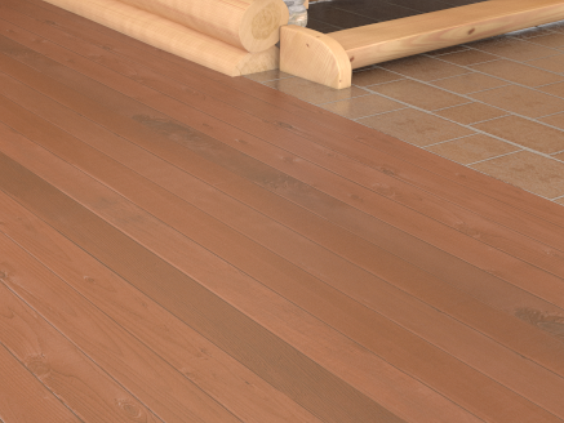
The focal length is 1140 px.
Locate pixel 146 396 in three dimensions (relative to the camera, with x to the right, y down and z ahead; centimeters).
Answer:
(-41, 57, 348)

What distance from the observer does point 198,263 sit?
171 inches

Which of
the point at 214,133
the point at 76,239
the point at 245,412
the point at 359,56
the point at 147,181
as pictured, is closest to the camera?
the point at 245,412

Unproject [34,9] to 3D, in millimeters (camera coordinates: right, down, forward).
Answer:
(-1777, -1447, 8185)

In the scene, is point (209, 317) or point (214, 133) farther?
point (214, 133)

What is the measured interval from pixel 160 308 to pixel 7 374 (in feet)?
2.10

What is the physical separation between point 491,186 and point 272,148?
1.08 m

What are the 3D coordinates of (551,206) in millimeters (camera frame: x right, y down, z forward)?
(1166, -19, 4974)

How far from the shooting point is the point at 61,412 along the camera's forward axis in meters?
3.38

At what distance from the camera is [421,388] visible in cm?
356

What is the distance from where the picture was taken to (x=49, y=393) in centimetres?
347

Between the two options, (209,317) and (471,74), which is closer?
(209,317)

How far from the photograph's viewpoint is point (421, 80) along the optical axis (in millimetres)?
6736

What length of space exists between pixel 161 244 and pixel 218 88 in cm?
216

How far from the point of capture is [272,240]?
457cm

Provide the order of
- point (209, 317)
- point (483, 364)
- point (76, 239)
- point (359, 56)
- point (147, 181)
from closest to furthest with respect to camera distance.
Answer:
1. point (483, 364)
2. point (209, 317)
3. point (76, 239)
4. point (147, 181)
5. point (359, 56)

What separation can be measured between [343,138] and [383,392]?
2392mm

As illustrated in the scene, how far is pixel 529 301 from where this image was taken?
4139 mm

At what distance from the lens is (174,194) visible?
500 cm

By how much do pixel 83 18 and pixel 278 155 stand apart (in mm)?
3021

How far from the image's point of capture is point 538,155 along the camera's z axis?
18.3 ft

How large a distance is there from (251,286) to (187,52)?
3.15 meters
